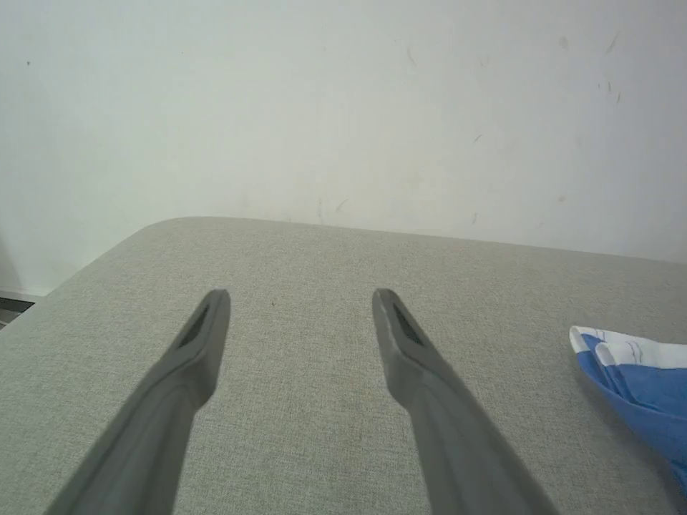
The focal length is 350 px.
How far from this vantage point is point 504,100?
1.778 ft

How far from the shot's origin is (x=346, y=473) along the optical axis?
0.199 metres

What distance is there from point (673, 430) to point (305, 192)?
55.3 centimetres

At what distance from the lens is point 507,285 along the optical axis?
0.377 meters

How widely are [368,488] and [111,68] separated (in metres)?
0.713

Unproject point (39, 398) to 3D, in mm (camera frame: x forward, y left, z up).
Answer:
(226, 221, -102)

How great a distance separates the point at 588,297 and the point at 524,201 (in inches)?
11.00

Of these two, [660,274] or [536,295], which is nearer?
[536,295]

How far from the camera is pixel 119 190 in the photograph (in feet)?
2.202

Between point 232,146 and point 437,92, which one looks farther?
point 232,146

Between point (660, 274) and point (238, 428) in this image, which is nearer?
point (238, 428)

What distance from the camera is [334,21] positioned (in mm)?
514

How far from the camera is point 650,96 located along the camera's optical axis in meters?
0.520

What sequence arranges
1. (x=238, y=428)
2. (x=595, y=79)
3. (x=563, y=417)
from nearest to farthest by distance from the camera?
1. (x=238, y=428)
2. (x=563, y=417)
3. (x=595, y=79)

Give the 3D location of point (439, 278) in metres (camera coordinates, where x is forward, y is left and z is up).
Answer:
(0.380, -0.101, -0.023)

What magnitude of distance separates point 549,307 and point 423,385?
0.322 meters

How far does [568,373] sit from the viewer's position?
26.9cm

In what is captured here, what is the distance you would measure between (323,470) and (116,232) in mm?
732

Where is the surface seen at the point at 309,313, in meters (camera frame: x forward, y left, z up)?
(0.313, 0.031, -0.051)

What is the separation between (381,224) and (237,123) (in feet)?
1.008

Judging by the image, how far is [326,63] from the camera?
1.771ft

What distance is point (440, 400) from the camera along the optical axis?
0.231 ft

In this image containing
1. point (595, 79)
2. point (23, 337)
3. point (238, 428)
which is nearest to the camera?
point (238, 428)
